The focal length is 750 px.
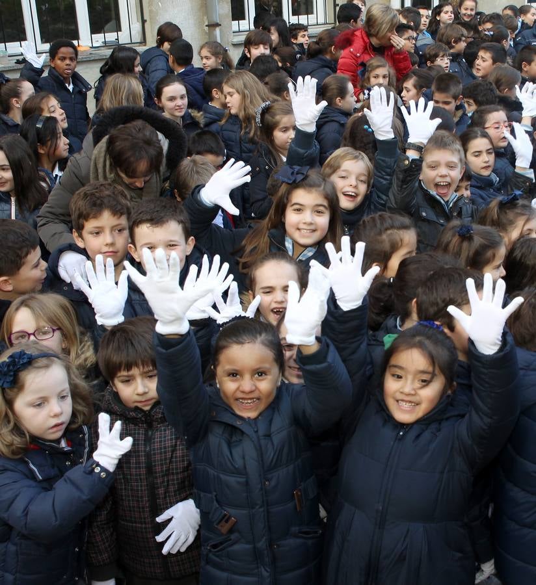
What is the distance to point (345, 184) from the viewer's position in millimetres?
3938

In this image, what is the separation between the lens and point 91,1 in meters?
8.98

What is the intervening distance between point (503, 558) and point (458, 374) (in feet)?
1.99

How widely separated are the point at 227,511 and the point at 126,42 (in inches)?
318

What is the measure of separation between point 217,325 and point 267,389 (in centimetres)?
50

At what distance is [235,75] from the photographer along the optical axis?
5.32 meters

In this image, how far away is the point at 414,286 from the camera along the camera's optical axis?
2.83 metres

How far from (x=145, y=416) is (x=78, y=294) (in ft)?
2.78

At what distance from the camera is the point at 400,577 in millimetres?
2229

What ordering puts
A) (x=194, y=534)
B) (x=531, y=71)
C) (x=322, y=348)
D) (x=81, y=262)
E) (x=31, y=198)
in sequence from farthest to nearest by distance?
(x=531, y=71), (x=31, y=198), (x=81, y=262), (x=194, y=534), (x=322, y=348)

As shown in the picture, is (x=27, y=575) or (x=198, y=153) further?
(x=198, y=153)

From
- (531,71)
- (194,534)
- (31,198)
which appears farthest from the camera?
(531,71)

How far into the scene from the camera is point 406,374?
7.62 ft

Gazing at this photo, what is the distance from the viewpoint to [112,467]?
232 cm

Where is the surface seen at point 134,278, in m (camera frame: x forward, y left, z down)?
(2.06, 0.37, -0.04)

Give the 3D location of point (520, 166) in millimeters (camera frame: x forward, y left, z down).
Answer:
(4801, -1618, -810)

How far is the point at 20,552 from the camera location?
7.55 feet

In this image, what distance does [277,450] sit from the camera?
2.31m

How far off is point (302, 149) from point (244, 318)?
1627 millimetres

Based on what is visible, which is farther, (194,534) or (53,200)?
(53,200)

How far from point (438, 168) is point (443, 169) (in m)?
0.03

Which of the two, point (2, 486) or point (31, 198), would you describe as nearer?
point (2, 486)

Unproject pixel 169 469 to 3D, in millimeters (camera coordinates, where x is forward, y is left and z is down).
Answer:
(2592, 341, 613)
